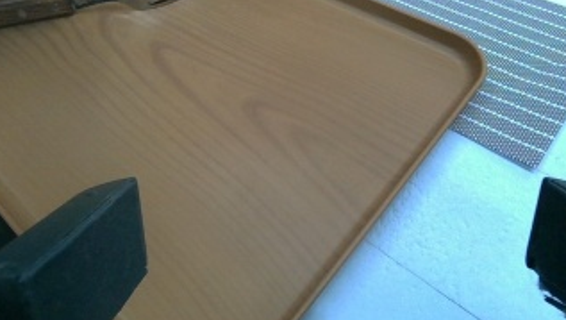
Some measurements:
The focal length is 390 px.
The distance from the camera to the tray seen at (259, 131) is 9.4 in.
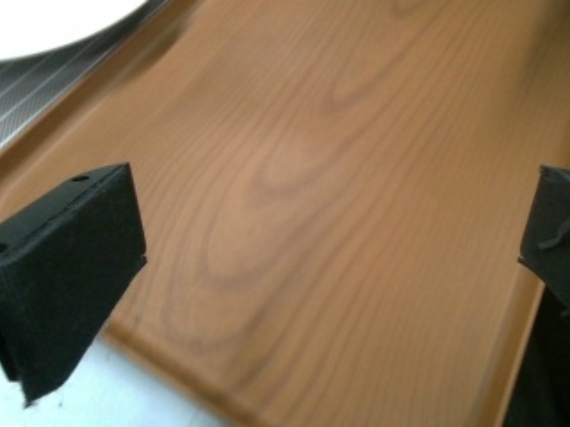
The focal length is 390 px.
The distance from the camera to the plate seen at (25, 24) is 9.1 in.
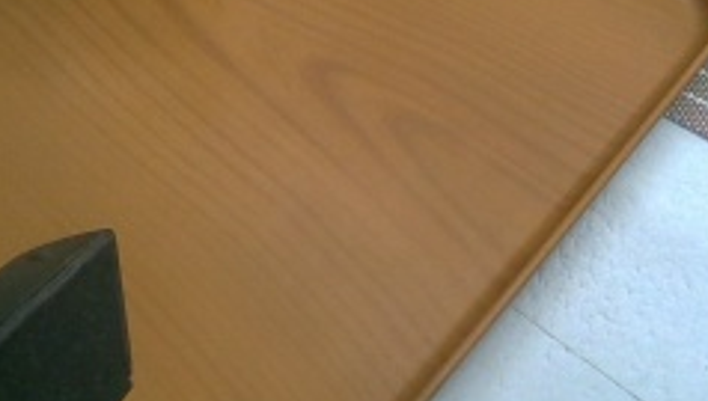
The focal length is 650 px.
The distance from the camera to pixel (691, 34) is 8.9 in.
